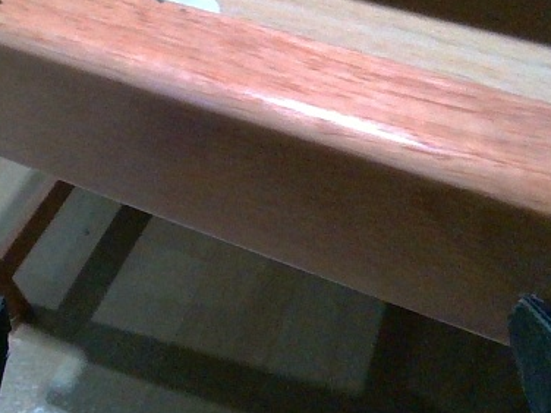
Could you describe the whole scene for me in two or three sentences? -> A smooth reddish-brown wooden edge runs diagonally across the view, with light glinting off its rounded corner and a darker brown front face beneath it. Below that is a dim area with a pale surface crossed by dark bands of shadow. Dark gripper fingertips poke in at the left and right sides of the image.
What distance separates the spot at pixel <485, 259> from the camera? Give it in cm. -> 10.2
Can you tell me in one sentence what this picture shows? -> It shows a close-up of a piece of polished reddish-brown wooden furniture with a rounded front edge, with a dim, shadowy area below it.
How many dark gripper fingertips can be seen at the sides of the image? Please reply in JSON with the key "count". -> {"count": 2}
How far off is the point @ <222, 78> from whoever took this picture? Give it in cm. -> 9.4
